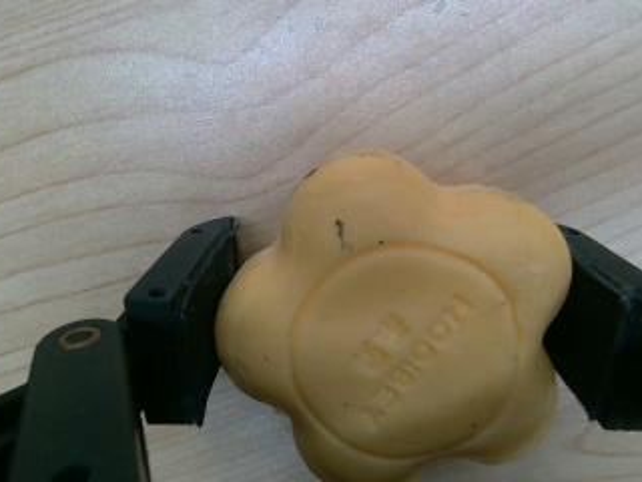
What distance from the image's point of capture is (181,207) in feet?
0.339

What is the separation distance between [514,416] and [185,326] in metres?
0.053

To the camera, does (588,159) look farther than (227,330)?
Yes

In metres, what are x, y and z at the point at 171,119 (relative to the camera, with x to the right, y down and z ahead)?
(-0.034, -0.027, 0.099)

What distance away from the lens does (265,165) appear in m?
0.100

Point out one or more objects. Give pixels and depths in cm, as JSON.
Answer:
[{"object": "yellow flower-shaped soap", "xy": [394, 322], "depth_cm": 6.1}]

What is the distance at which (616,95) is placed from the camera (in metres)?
0.092

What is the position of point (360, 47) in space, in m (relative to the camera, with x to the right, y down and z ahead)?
(0.008, -0.042, 0.093)

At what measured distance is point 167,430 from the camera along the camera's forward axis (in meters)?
0.116

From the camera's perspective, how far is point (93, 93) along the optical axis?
0.323 feet

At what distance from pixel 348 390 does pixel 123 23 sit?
0.089 metres

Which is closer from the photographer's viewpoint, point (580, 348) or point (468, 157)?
point (580, 348)

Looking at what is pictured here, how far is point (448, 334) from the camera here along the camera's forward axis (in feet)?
0.200

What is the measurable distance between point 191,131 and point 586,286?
3.33 inches

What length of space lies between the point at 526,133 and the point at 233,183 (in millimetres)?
67

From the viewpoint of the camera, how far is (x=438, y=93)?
0.094 meters

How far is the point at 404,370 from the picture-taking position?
0.062 m

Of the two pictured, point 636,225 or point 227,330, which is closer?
point 227,330
